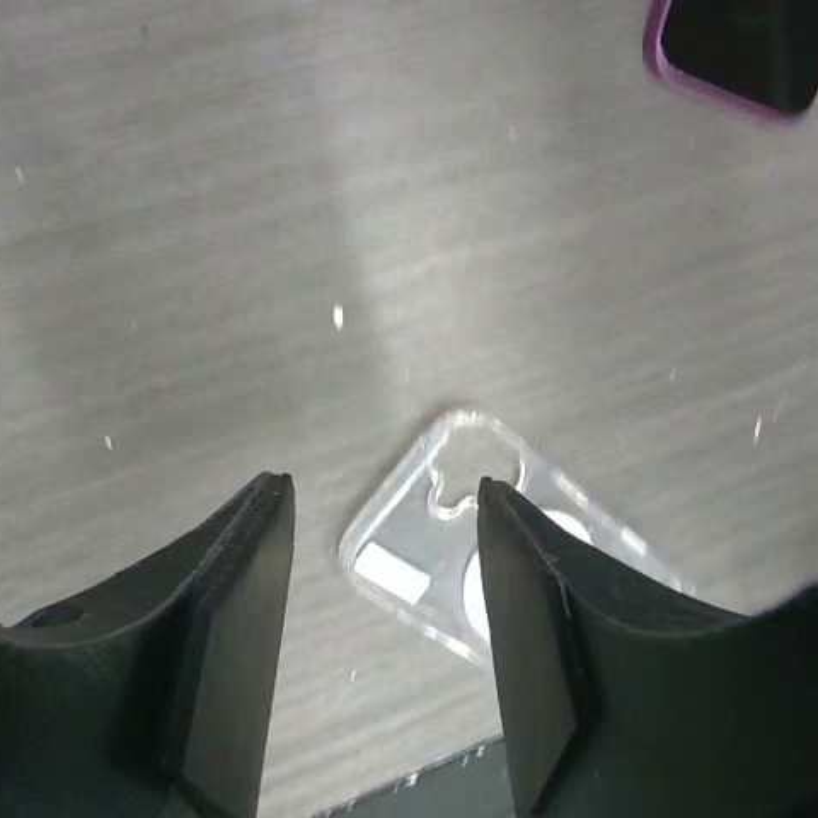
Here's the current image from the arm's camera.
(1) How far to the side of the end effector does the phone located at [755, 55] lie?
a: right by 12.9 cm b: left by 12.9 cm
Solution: a
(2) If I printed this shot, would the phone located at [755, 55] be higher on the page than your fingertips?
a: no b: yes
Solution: b
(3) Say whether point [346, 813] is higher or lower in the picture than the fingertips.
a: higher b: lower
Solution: b
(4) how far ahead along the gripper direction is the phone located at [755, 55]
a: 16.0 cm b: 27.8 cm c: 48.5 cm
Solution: a
